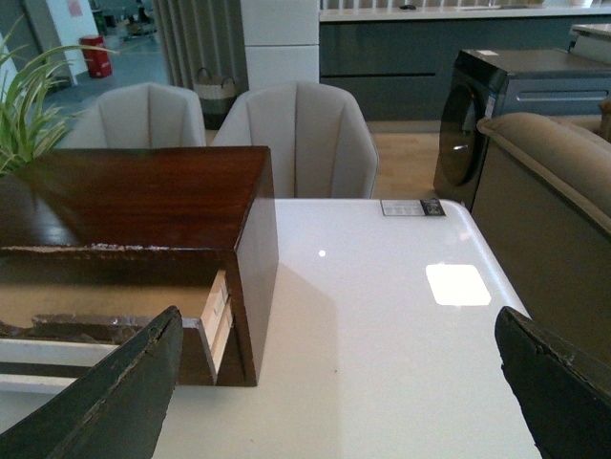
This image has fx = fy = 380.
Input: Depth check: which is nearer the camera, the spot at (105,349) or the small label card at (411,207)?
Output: That's the spot at (105,349).
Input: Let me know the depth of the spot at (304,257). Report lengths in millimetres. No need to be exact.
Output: Looks like 702 mm.
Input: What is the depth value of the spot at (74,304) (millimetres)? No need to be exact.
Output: I'd say 401 mm.
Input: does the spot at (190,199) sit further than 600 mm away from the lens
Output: no
